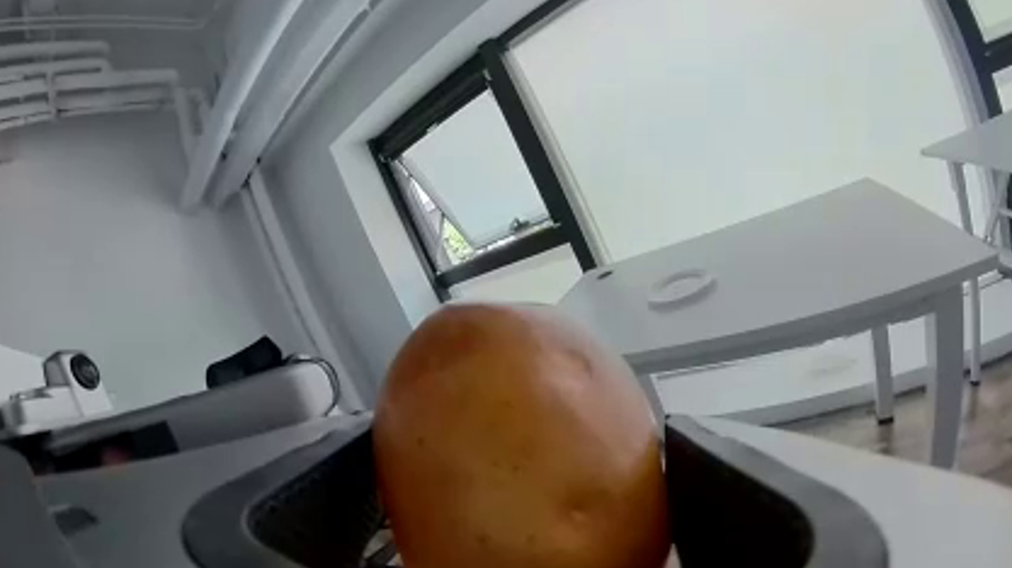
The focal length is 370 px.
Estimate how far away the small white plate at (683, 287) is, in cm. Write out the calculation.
Physical size ≈ 14.2 cm
Edge pixels: (649, 298), (714, 276)
Apparent size = √((714 - 649)² + (298 - 276)²) = 69 px
Depth = focal length × physical size / apparent size = 370 × 14.2 / 69 = 76.1 cm
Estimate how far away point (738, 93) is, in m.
1.163
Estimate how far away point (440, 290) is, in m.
2.050
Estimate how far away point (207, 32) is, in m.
1.896
